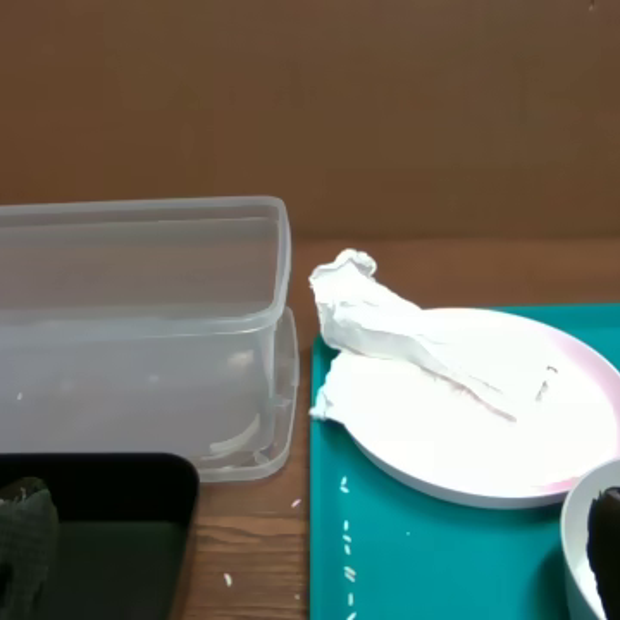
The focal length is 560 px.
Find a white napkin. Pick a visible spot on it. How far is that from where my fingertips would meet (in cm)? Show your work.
Where the fingertips would meet: pixel (319, 510), depth ≈ 9.5 cm
White napkin: pixel (376, 326), depth ≈ 38.0 cm
Forward = object depth - fingertip depth = 38.0 - 9.5 = 28.5 cm
Right of the fingertips ≈ 3.5 cm
Down from the fingertips ≈ -2.4 cm
Straight-line distance = √(forward² + right² + down²) = √(28.5² + 3.5² + (-2.4)²) = 28.8 cm
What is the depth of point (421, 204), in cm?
60.3
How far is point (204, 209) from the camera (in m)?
0.422
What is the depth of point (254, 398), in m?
0.302
